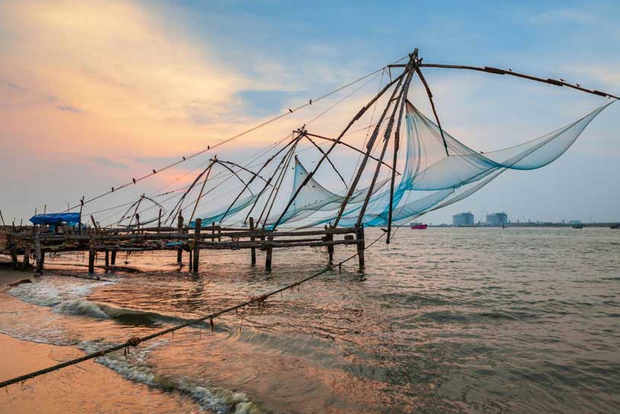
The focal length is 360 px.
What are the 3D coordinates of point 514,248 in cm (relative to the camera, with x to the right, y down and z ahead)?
(1690, 345, 2934)

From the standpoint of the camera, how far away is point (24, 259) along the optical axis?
15631 millimetres

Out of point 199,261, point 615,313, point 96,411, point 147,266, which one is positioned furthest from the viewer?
point 199,261

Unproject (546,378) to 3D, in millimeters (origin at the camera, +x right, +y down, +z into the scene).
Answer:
(2830, 2048, 4195)

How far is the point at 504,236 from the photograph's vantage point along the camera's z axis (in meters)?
56.9

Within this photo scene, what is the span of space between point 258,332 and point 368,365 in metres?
2.25

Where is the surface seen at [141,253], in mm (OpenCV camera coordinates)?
(-13593, 3793, 29250)

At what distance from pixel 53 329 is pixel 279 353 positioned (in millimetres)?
4380

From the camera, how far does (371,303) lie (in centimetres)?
843

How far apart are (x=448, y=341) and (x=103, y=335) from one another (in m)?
5.69

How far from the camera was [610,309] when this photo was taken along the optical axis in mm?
7628

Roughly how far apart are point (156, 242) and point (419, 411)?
1748 centimetres

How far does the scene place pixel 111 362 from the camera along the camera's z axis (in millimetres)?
4886

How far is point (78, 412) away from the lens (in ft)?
11.6

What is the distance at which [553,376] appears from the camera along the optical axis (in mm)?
4228

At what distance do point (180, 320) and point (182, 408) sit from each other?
12.3ft

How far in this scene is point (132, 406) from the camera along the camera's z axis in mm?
3630

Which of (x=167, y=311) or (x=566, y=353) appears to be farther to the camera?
(x=167, y=311)

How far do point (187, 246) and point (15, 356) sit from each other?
35.5 feet

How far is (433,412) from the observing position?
11.3 feet

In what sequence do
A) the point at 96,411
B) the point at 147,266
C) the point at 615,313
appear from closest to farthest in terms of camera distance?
the point at 96,411 < the point at 615,313 < the point at 147,266

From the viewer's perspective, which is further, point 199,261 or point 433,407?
point 199,261
